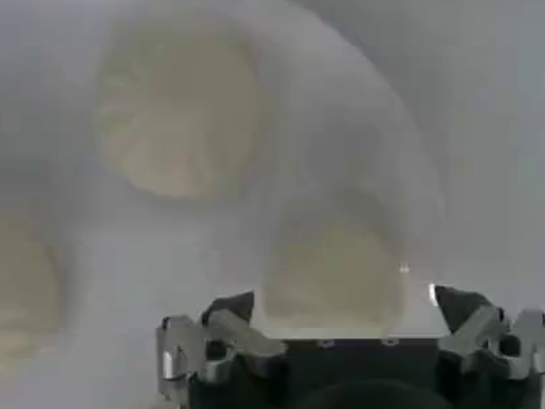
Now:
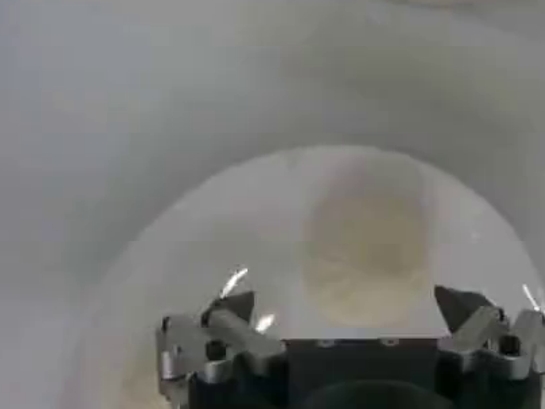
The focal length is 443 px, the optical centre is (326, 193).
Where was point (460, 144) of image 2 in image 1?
out of view
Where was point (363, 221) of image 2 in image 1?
[168, 63]
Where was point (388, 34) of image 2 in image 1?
out of view
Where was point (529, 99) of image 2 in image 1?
out of view
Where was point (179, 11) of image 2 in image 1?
out of view
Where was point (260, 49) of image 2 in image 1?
out of view
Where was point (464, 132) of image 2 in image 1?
out of view
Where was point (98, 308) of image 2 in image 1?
out of view
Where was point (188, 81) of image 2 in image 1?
out of view
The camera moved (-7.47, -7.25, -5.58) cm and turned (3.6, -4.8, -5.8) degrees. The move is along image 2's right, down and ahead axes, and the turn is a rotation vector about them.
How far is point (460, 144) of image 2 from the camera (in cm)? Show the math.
In image 1: out of view, so can't triangulate
Depth by eye: about 30.4 cm
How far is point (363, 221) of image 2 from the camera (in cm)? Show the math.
In image 1: (168, 63)
Lens distortion: small
Without the rotation = (168, 63) rotated by (-3.6, 4.8, 5.8) degrees = (223, 83)
Shift in x = 223 - 363 = -140 px
Pixels from centre = 223 - 326 = -103 px
Depth = (focal length * move right - pixels from centre * move ahead) / shift = (443 * (-7.47) - (-103) * (-5.58)) / (-140) = (-3309.21 - 574.74) / (-140) = -3883.95 / (-140) = 27.7 cm
